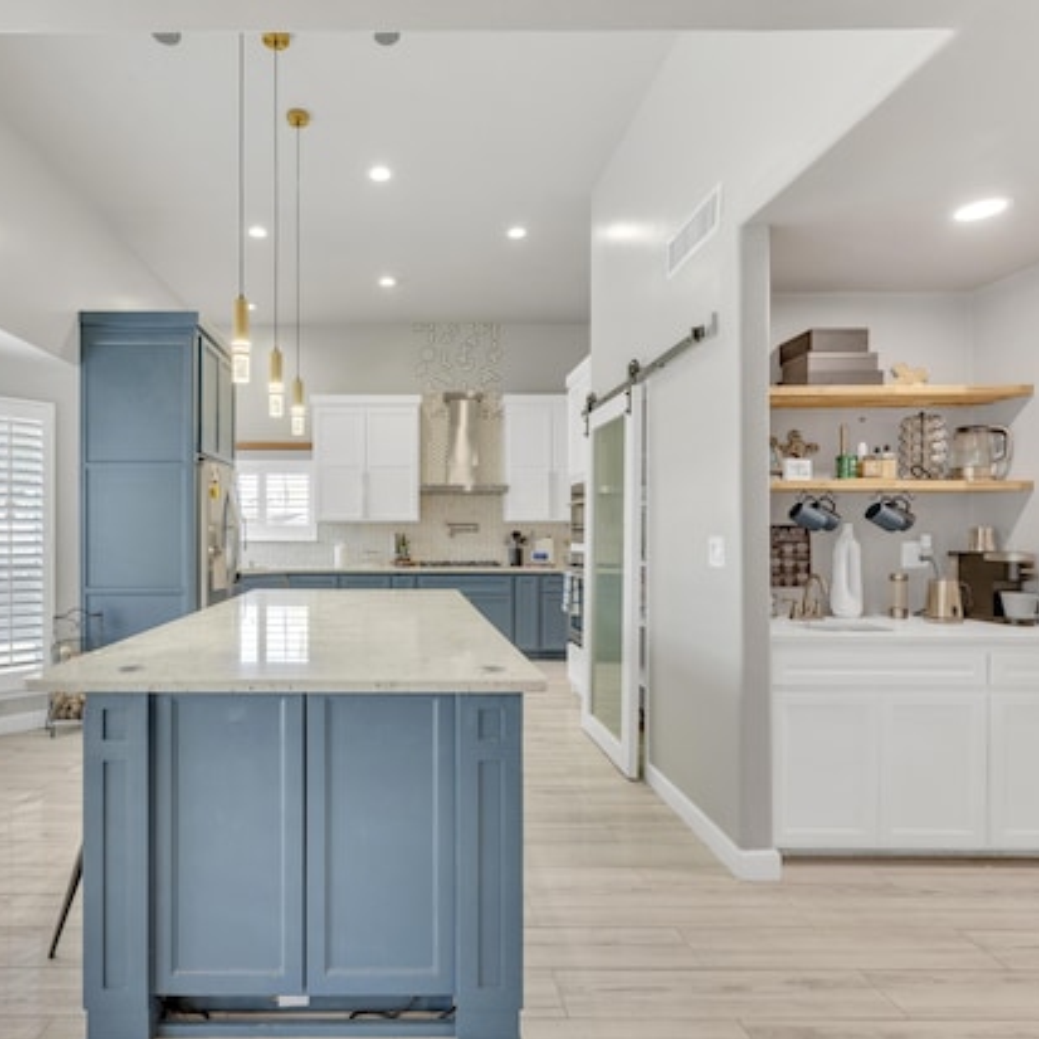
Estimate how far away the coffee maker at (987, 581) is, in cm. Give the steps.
Edge pixels: (955, 577), (1037, 577)
Actual span ≈ 33.2 cm
Apparent span = 1037 - 955 = 82 px
Focal length ≈ 760 px
Distance from the camera = focal length × actual span / apparent span = 760 × 33.2 / 82 = 307.7 cm
